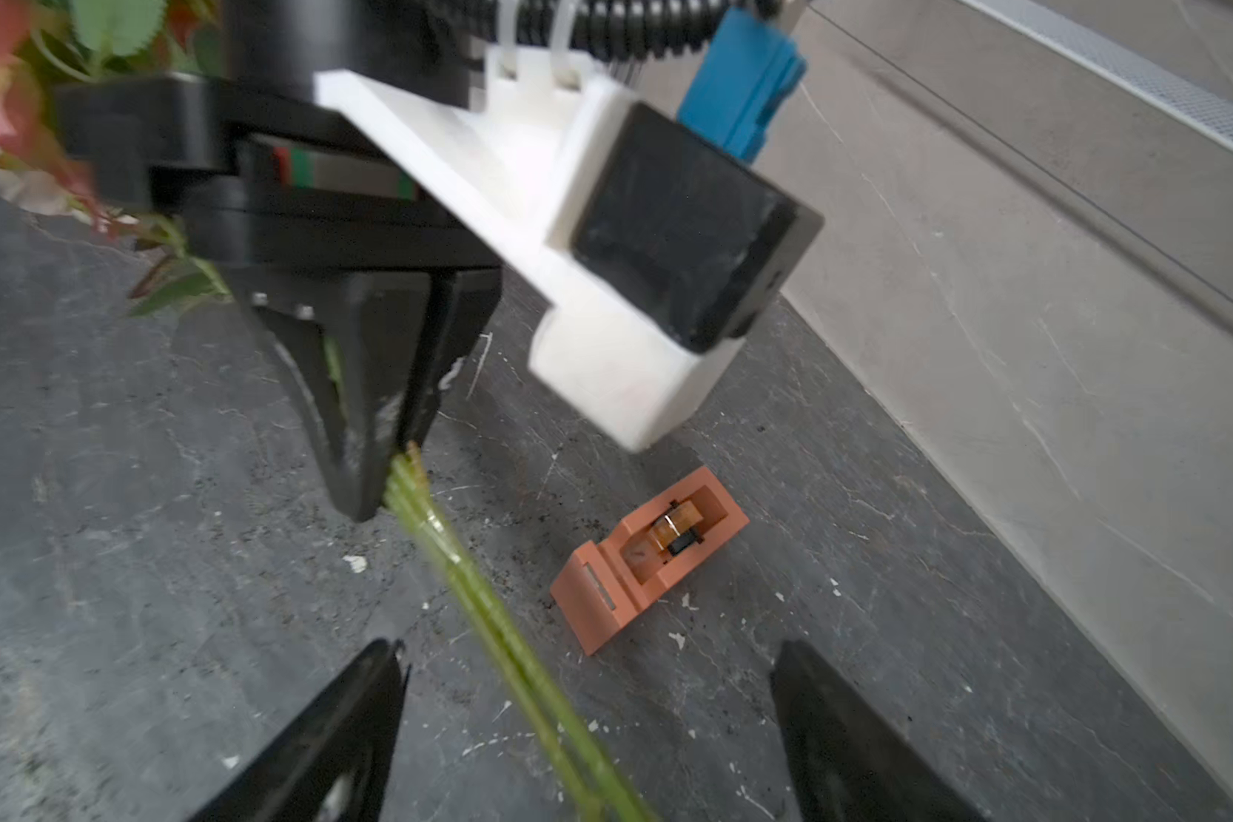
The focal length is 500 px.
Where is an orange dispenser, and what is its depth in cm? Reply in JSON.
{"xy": [644, 549], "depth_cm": 29.4}
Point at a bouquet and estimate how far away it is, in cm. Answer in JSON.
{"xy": [38, 12], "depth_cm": 15.9}
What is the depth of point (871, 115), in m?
0.519
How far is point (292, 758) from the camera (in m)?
0.065
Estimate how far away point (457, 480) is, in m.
0.328
